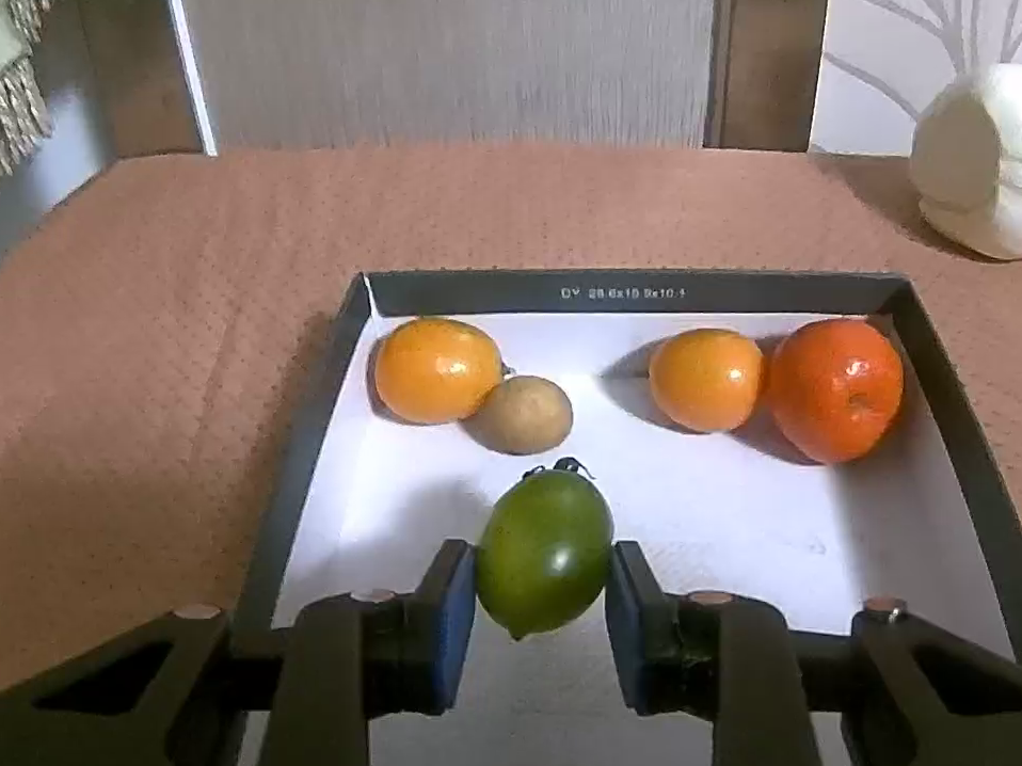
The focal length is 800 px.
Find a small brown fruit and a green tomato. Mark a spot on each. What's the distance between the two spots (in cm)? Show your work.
Small brown fruit: pixel (524, 414), depth: about 22.4 cm
Green tomato: pixel (544, 554), depth: about 14.4 cm
Difference across the image: about 2.3 cm
Depth difference = 22.4 - 14.4 = 8.0 cm
Distance = sqrt(difference across the image^2 + depth difference^2) = sqrt(2.3^2 + 8.0^2) = 8.3 cm
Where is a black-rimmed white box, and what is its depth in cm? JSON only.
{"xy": [313, 431], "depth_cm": 20.0}
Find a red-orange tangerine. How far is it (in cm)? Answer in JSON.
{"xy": [841, 388], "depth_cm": 20.5}
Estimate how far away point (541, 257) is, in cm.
31.2
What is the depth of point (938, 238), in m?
0.32
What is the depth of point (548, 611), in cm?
14.4
